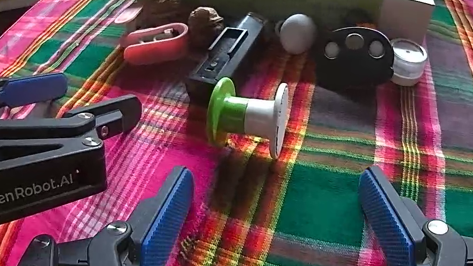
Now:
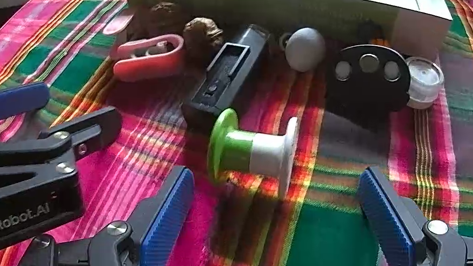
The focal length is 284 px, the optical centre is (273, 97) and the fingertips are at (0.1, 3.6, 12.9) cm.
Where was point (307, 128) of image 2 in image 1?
[299, 101]
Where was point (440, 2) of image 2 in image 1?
out of view
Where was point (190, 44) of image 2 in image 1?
[194, 30]
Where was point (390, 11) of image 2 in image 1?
out of view
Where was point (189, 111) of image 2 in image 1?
[191, 86]
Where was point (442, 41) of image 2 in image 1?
[429, 27]
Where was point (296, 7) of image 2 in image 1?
out of view
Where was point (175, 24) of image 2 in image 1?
[180, 15]
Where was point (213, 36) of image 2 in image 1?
[215, 22]
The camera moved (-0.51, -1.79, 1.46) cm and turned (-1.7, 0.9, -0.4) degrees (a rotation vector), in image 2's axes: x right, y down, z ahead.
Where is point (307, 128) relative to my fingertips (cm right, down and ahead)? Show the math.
In image 1: (299, 101)
Lens distortion: small
Corrected for the turn = (299, 101) rotated by (1.7, -0.9, 0.4) degrees = (295, 93)
Shift in y = 93 - 128 = -35 px
Pixels from centre = 93 - 97 = -4 px
Depth = (focal length * move down - pixels from centre * move ahead) / shift = (284 * (-1.79) - (-4) * 1.46) / (-35) = (-508.36 - (-5.84)) / (-35) = -502.52 / (-35) = 14.4 cm
Right of the camera = (x - centre x) * depth / focal length = (307 - 273) * 14.4 / 284 = 1.7 cm
Down from the camera = (y - centre y) * depth / focal length = (128 - 97) * 14.4 / 284 = 1.6 cm
Offset = (right, down, depth) - fingertips = (1.7, 1.6, 14.4) - (0.1, 3.6, 12.9) = (1.6, -2.0, 1.5) cm
If I closed now, would that point be between the fingertips? no
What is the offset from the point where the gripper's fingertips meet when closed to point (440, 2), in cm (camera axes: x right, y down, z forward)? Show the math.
In image 1: out of view, so can't triangulate
Depth: about 16.4 cm
Right of the camera: about 11.5 cm
Down from the camera: about -6.5 cm
Offset = (right, down, depth) - fingertips = (11.5, -6.5, 16.4) - (0.1, 3.6, 12.9) = (11.4, -10.1, 3.5) cm
If I closed now, would that point be between the fingertips? no
